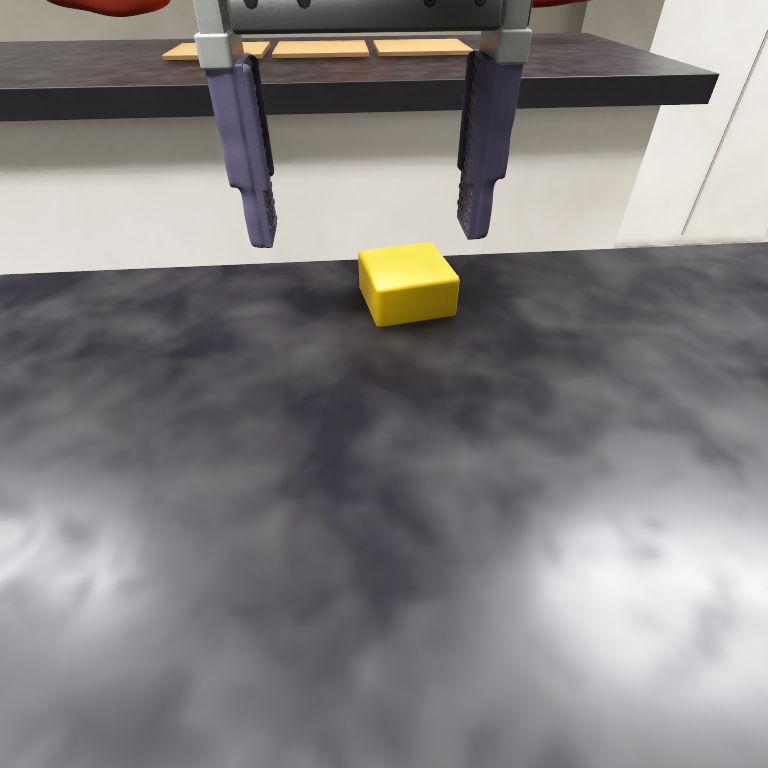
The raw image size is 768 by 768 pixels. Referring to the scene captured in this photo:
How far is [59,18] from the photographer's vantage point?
2.33m

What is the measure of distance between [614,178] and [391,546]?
1144 mm

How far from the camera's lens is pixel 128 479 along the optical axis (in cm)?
20.5

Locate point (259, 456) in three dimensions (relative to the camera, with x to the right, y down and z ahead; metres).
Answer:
(-0.055, 0.032, 0.214)

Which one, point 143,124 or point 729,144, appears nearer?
point 143,124

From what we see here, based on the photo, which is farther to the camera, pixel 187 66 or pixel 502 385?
pixel 187 66

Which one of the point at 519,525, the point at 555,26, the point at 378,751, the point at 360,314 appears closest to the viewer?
the point at 378,751

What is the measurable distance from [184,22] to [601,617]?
3.07 m

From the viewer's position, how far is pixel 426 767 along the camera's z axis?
132mm

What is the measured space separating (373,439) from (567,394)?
0.333 ft

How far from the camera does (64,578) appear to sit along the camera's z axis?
0.567 feet

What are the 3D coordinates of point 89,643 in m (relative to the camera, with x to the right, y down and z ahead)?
(-0.095, 0.084, 0.156)

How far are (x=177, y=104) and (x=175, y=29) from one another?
2102 millimetres

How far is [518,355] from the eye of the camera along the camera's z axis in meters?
0.27

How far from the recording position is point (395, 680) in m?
0.15

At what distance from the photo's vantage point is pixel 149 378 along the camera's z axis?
0.834 feet

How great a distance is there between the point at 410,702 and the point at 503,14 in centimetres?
23.8

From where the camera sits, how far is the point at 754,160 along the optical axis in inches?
81.95

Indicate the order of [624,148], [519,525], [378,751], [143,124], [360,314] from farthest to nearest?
[624,148] > [143,124] > [360,314] > [519,525] > [378,751]

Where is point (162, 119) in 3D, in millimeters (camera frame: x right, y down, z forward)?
(-422, -504, 923)

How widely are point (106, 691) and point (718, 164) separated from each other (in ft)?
8.75

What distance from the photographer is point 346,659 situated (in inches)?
6.00

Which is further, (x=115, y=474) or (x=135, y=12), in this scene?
(x=135, y=12)
